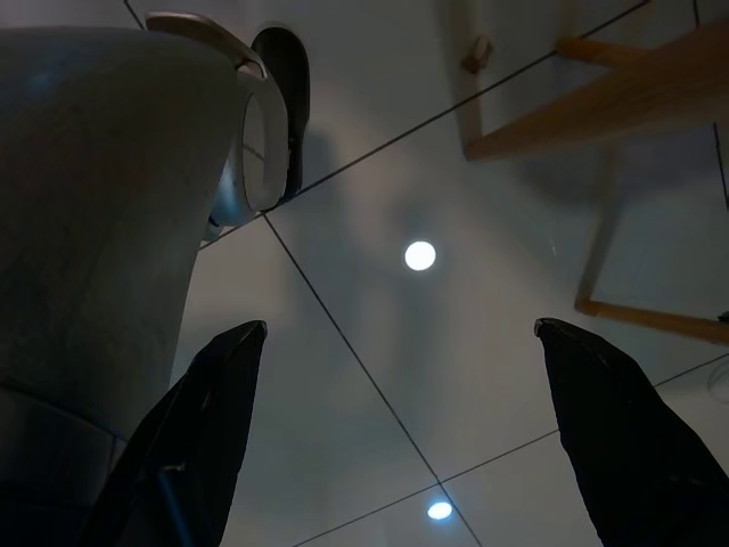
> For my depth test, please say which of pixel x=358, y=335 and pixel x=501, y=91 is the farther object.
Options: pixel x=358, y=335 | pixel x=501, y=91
pixel x=358, y=335
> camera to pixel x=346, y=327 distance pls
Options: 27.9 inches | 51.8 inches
27.9 inches
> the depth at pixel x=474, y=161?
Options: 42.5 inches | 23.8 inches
23.8 inches
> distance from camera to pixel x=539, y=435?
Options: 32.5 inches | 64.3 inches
32.5 inches
